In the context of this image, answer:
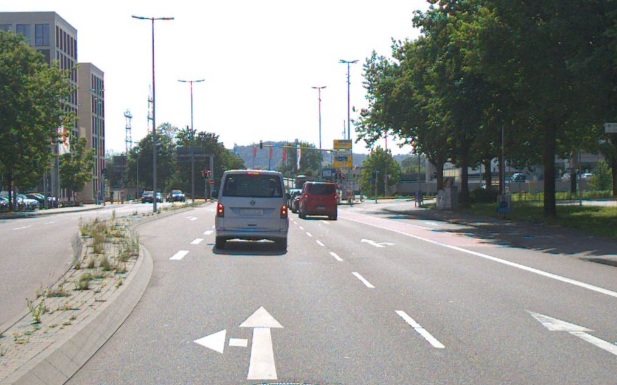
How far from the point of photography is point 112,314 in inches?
423

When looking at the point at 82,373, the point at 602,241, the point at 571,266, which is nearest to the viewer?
the point at 82,373

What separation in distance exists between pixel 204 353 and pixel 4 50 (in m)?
51.4

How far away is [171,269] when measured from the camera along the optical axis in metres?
18.4

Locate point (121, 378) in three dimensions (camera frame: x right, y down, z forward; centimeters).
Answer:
(-150, 143, 787)

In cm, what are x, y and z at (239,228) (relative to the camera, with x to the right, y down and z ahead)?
(-168, 82, 2394)

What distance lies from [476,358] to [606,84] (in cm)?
2710

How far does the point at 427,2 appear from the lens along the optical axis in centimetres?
4853

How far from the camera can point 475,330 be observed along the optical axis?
35.6 feet

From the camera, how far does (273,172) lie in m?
24.2

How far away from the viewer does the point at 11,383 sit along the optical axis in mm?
6754

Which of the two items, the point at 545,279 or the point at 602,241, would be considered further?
the point at 602,241

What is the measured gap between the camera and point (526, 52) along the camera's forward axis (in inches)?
1431

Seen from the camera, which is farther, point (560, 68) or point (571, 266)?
point (560, 68)

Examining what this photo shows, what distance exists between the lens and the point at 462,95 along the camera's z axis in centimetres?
4641

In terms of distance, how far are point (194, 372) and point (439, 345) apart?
2.77 metres

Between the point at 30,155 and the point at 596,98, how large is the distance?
44594mm

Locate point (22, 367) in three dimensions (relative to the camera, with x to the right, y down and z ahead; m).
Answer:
(-2.17, 1.27, 7.40)

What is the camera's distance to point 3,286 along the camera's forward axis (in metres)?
15.5

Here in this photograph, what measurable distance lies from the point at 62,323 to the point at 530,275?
1061 cm

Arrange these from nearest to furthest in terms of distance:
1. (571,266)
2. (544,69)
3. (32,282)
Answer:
(32,282) → (571,266) → (544,69)

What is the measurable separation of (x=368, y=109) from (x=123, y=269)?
62.0 meters

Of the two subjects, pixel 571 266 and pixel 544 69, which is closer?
pixel 571 266
